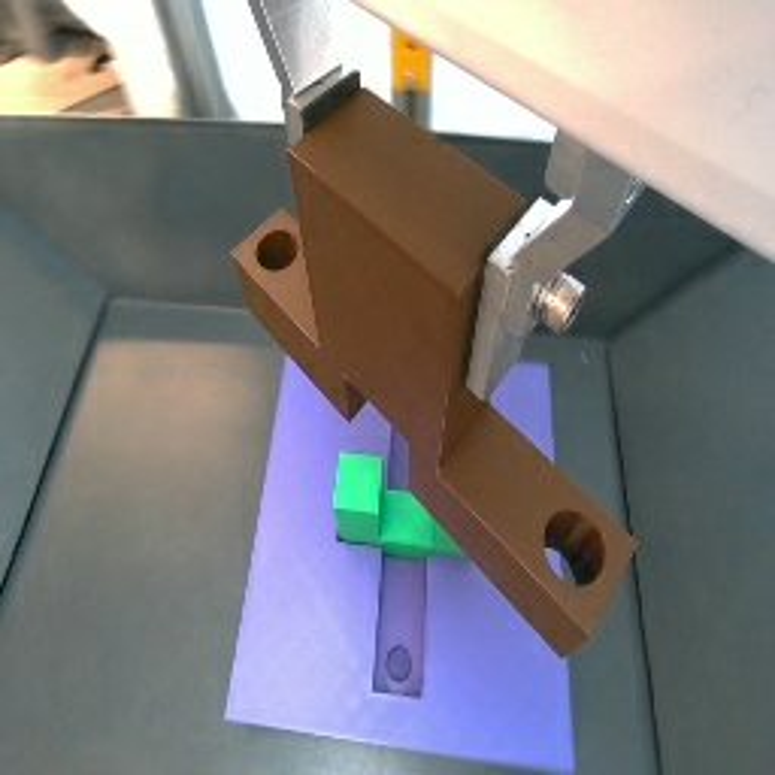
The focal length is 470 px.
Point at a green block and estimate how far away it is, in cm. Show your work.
Location: (358, 476)
Edge pixels: (334, 497), (379, 500)
Span in pixels = √((379 − 334)² + (500 − 497)²) = 45 px
Physical span ≈ 3.0 cm
Depth = focal length × physical span / span in pixels = 470 × 3.0 / 45 = 31.3 cm
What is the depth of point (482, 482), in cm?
16.3
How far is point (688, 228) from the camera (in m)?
0.39
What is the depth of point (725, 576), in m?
0.34
